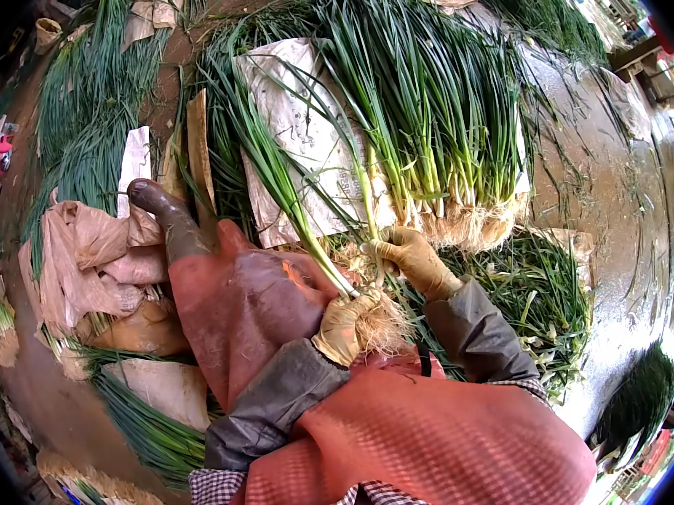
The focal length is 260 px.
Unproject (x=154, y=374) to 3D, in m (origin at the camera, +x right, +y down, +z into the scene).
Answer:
(-0.550, 0.368, 0.572)

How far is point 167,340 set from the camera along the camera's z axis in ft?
2.233

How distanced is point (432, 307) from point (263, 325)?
24.8 centimetres

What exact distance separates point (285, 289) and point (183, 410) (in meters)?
0.541

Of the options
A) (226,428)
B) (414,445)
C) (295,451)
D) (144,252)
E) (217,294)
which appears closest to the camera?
(414,445)

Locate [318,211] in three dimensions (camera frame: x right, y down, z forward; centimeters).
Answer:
(-4.2, -9.2, 57.5)

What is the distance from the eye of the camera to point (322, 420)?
258 millimetres

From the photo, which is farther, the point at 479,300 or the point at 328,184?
the point at 328,184

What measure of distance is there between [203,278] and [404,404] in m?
0.415

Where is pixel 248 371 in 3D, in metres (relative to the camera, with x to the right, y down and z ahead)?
(-0.135, 0.182, 0.351)

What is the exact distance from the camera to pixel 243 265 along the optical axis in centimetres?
37.3

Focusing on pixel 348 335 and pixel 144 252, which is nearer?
pixel 348 335

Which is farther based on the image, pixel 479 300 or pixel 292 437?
pixel 479 300

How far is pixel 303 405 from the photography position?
0.294 meters

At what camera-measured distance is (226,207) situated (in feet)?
2.015

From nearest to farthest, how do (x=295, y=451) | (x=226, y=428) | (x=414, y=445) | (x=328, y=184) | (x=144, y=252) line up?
(x=414, y=445) < (x=295, y=451) < (x=226, y=428) < (x=328, y=184) < (x=144, y=252)

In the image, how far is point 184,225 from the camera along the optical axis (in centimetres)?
58.4

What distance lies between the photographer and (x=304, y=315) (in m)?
0.378

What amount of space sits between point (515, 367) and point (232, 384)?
1.405 feet

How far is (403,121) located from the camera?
54.1 cm

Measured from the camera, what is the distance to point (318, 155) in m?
0.558

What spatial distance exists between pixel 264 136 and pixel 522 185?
778 millimetres

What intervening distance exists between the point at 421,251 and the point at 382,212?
0.770 feet
